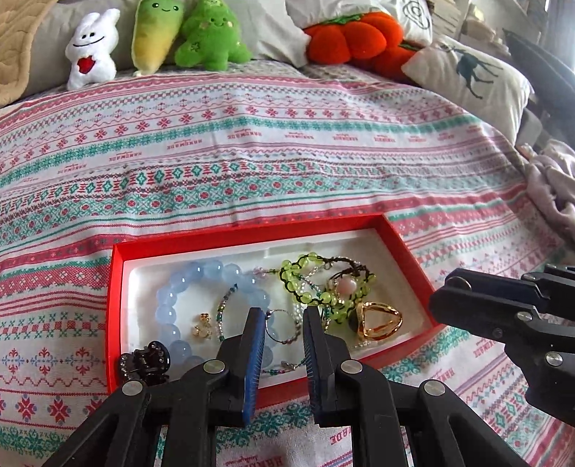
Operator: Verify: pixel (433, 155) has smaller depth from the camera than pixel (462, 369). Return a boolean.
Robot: False
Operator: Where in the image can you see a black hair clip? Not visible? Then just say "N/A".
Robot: (145, 361)
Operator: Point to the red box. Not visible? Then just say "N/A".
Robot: (250, 233)
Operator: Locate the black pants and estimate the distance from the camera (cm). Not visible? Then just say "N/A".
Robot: N/A
